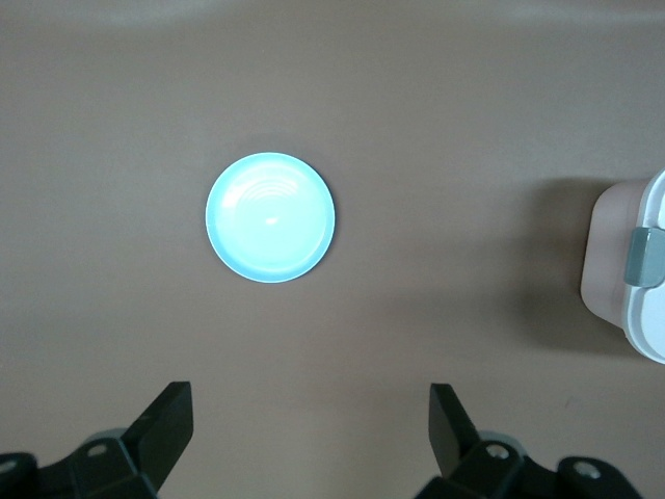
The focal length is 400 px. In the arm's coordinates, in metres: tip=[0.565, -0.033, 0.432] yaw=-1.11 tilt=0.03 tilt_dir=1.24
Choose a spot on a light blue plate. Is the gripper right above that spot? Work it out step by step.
Light blue plate: at (268, 208)
Going straight down, the gripper lands at: (334, 275)
Error right in the picture ~ -0.095 m
Error up in the picture ~ 0.099 m
Picture right, in the arm's axes = (cos(yaw), sin(yaw)) = (cos(-1.11), sin(-1.11)) = (0.445, -0.896)
Picture up, in the arm's axes = (-sin(yaw), cos(yaw)) = (0.896, 0.445)
Move = error right * picture right + error up * picture up = -0.095 * (0.445, -0.896) + 0.099 * (0.896, 0.445) = (0.046, 0.129) m
Target = tip + move = (0.565, -0.033) + (0.046, 0.129) = (0.611, 0.096) m
Length of the move = sqrt(0.046**2 + 0.129**2) = 0.137 m
Lined up (within 0.02 m)? 0.137 >= 0.02, so no
